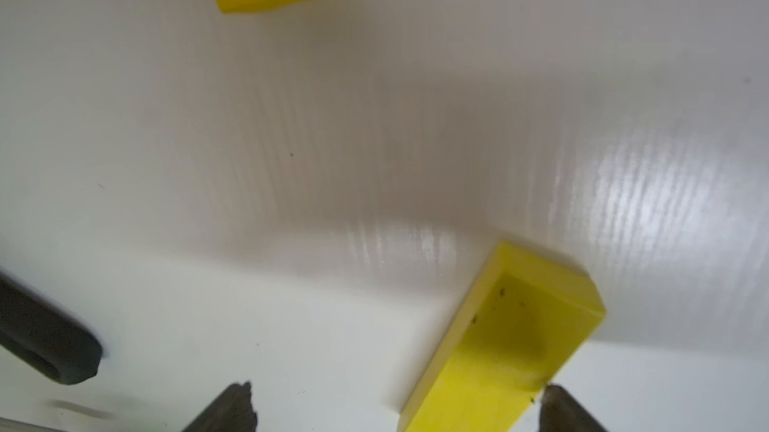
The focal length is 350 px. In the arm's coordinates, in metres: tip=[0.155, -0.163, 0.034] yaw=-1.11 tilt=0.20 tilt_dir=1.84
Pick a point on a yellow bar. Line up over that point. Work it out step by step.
Yellow bar: pixel (531, 311)
Going straight down, the gripper lands at: (412, 323)
Error right in the image ≈ 0.033 m
Error up in the image ≈ 0.024 m
Image right, in the arm's axes = (cos(yaw), sin(yaw)) = (cos(-1.11), sin(-1.11)) = (0.445, -0.896)
Image up, in the arm's axes = (-sin(yaw), cos(yaw)) = (0.896, 0.445)
Move = error right * image right + error up * image up = 0.033 * (0.445, -0.896) + 0.024 * (0.896, 0.445) = (0.036, -0.019) m
Goal = tip + move = (0.155, -0.163) + (0.036, -0.019) = (0.191, -0.182) m
Distance to move = sqrt(0.036^2 + (-0.019)^2) = 0.041 m
Lined up before the move (within 0.02 m)? 0.041 >= 0.02, so no
